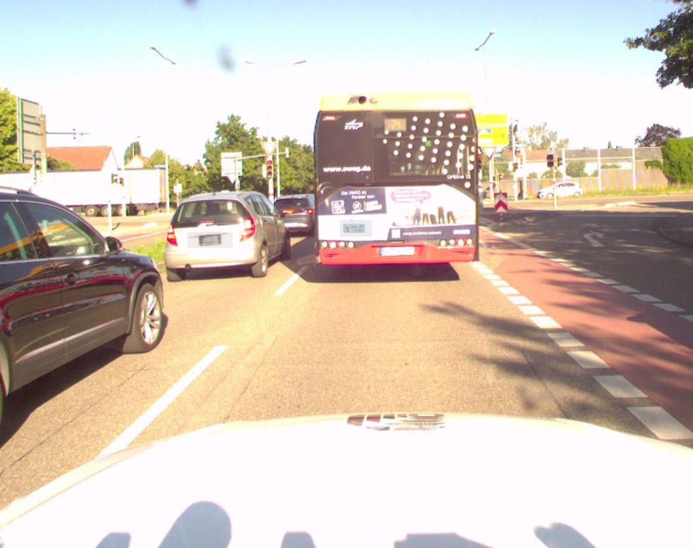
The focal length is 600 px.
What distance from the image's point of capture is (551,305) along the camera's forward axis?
7.54m

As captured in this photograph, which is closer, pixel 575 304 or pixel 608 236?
pixel 575 304

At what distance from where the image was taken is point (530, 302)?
25.7 ft

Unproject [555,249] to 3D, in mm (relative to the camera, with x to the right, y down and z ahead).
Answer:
(5109, -594, 14180)

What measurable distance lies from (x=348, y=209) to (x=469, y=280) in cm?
229

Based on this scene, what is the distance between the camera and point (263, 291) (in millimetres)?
9398

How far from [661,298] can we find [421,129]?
4120 millimetres

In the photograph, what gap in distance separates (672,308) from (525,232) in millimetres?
12359

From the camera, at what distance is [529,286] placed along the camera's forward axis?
8946 mm

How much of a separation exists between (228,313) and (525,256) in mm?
7458

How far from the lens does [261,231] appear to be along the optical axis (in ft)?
36.1

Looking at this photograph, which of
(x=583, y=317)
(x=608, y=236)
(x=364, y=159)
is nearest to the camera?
(x=583, y=317)

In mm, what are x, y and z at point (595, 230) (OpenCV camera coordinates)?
(8294, -1412, 19191)

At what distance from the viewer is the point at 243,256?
10.7 metres

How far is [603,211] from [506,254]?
59.5 ft

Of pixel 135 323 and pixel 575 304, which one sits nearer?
pixel 135 323

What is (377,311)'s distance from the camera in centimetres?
909

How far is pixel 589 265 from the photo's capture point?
1122cm

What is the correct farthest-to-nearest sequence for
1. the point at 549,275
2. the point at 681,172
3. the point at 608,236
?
the point at 681,172, the point at 608,236, the point at 549,275

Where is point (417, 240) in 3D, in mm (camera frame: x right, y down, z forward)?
(1132, -517, 9180)

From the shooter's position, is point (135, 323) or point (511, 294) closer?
point (135, 323)

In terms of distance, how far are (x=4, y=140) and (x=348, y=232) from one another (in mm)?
60380

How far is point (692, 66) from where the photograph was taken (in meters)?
13.3
